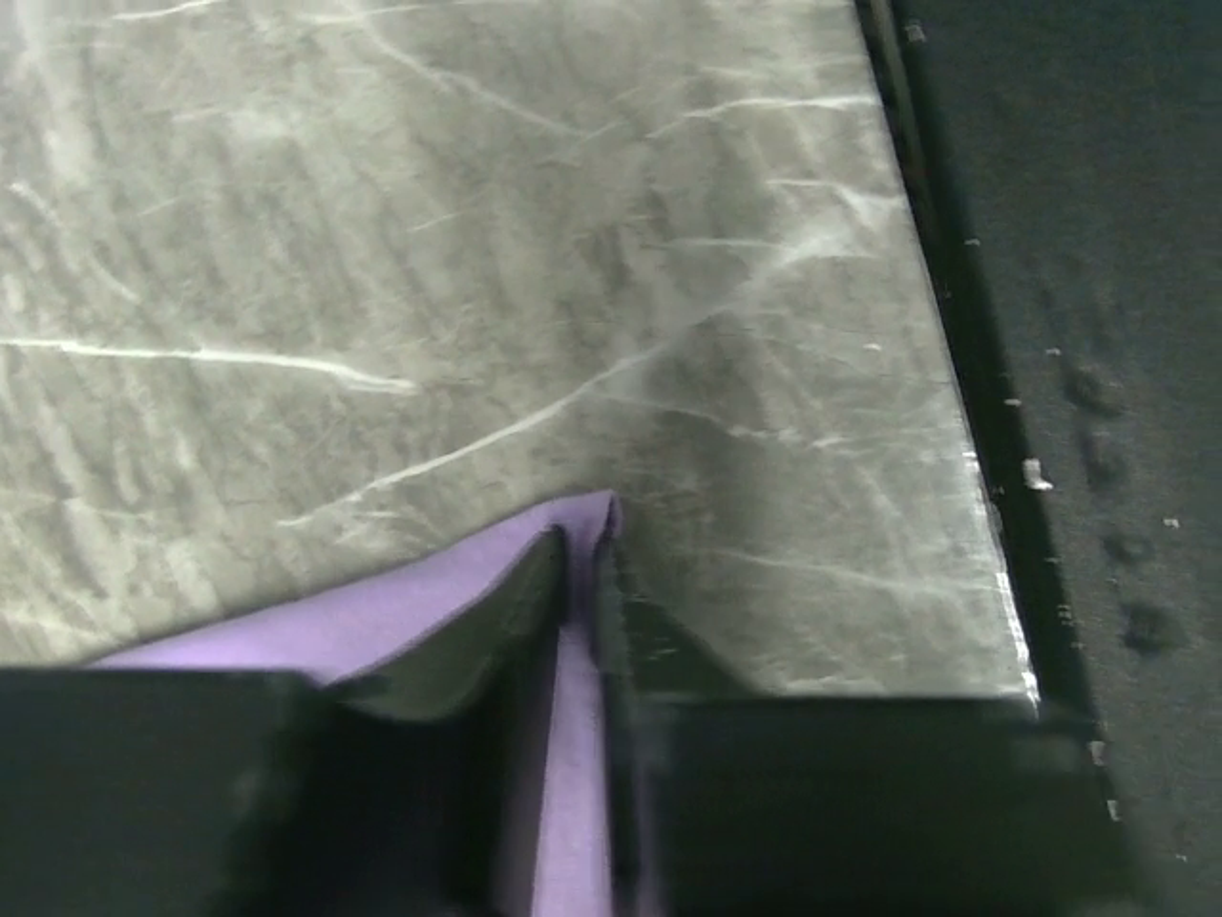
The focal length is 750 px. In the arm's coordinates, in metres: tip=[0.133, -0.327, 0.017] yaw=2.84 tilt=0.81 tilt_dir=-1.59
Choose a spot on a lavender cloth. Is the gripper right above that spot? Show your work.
Lavender cloth: at (333, 635)
Going straight down, the gripper lands at: (587, 546)
Error right in the picture ≈ -0.062 m
Error up in the picture ≈ -0.026 m
Picture right, in the arm's axes = (cos(yaw), sin(yaw)) = (cos(2.84), sin(2.84)) = (-0.955, 0.297)
Picture up, in the arm's axes = (-sin(yaw), cos(yaw)) = (-0.297, -0.955)
Move = error right * picture right + error up * picture up = -0.062 * (-0.955, 0.297) + (-0.026) * (-0.297, -0.955) = (0.067, 0.006) m
Target = tip + move = (0.133, -0.327) + (0.067, 0.006) = (0.200, -0.321) m
Distance to move = sqrt(0.067^2 + 0.006^2) = 0.067 m
Lined up (within 0.02 m)? 0.067 >= 0.02, so no
